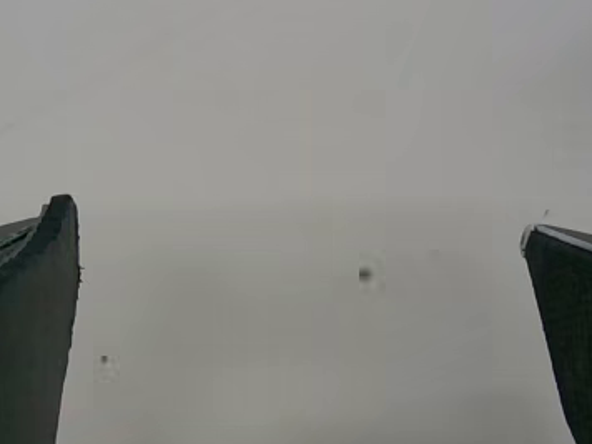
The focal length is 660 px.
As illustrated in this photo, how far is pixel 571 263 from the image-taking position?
8.6cm

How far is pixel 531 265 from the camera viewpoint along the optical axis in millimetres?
97

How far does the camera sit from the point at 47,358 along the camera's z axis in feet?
0.258

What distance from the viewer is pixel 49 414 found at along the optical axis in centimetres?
7.8

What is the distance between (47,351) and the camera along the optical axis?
0.079 m

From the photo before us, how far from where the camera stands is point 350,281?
0.122 m

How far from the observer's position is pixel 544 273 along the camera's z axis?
0.093m
